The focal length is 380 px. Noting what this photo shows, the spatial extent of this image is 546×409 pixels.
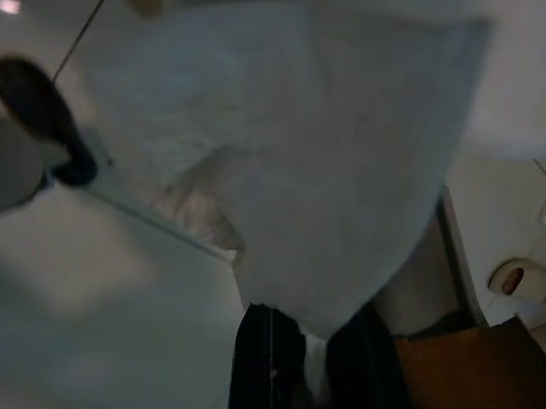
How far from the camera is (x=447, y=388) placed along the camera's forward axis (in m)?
0.085

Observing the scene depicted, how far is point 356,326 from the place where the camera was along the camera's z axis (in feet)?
0.248

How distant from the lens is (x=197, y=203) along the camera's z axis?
109 millimetres

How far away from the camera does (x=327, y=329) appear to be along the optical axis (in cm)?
7.7

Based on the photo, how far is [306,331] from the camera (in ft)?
0.252

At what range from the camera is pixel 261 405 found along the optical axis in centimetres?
6.7

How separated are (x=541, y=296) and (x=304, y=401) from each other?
1006 mm

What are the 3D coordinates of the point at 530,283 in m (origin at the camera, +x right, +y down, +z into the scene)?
(0.574, 0.177, 0.853)

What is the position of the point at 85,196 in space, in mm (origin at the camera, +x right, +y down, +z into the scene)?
(-293, -13, 590)

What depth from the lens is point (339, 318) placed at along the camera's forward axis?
7.7 centimetres

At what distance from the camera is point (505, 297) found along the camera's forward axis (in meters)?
0.878

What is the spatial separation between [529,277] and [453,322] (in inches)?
36.12

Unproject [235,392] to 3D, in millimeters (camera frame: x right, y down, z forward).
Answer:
(-7, 35, 70)

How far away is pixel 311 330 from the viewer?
3.03 inches
